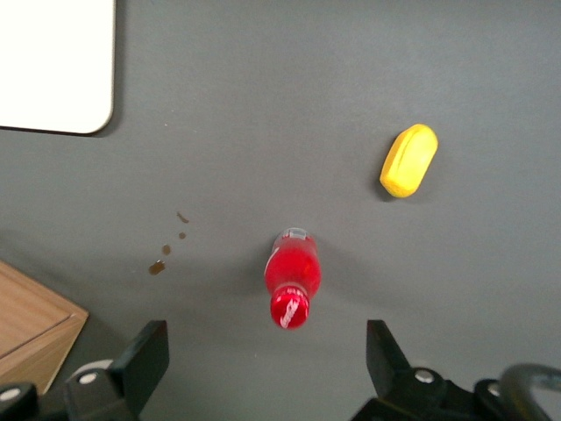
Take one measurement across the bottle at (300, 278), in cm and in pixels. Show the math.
Actual size ≈ 5.0 cm
Edge pixels: (265, 278), (320, 278)
Size in pixels = 320 - 265 = 55 px
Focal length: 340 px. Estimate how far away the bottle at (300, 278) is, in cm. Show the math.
Depth = focal length × actual size / size in pixels = 340 × 5.0 / 55 = 30.9 cm
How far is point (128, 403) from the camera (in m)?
0.11
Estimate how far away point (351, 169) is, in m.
0.41
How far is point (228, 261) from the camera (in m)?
0.42
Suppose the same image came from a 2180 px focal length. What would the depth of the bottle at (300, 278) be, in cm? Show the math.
Depth = focal length × actual size / size in pixels = 2180 × 5.0 / 55 = 198.2 cm
